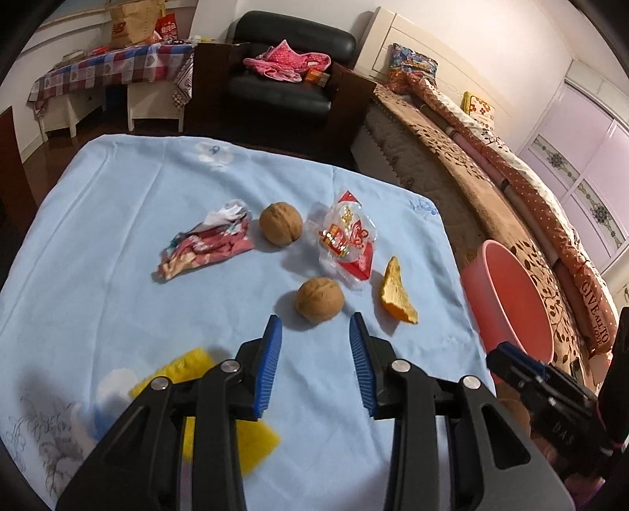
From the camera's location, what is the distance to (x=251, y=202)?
0.754 ft

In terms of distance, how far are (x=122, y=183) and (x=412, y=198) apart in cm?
38.0

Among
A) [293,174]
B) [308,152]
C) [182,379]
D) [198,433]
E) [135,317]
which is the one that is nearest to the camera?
[198,433]

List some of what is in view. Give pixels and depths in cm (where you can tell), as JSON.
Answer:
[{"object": "checked side table", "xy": [106, 68]}, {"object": "light blue tablecloth", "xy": [118, 236], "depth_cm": 16.0}, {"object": "black armchair", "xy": [278, 96], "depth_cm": 97.2}, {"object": "clear red snack wrapper", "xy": [346, 240]}, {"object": "orange peel", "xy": [395, 293], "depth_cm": 21.9}, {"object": "crumpled pink wrapper", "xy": [206, 244], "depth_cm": 17.3}]

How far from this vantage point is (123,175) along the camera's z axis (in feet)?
0.63

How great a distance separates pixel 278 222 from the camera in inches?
7.66

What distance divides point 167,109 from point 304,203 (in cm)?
131.7

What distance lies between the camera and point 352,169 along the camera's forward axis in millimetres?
1303

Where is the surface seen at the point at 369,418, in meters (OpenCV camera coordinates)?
(0.040, 0.117, 0.147)

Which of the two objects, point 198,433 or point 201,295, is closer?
point 198,433

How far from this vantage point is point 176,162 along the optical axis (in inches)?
8.90

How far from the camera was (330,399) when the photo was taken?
14.9cm

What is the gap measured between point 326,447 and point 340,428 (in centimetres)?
1.8

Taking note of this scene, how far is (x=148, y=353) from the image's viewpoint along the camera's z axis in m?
0.12

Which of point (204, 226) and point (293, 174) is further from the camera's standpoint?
point (293, 174)

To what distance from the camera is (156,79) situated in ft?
2.53

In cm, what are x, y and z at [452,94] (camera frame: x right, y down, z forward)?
(114.6, -137.2, 142.9)

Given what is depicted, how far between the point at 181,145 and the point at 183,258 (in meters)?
0.17
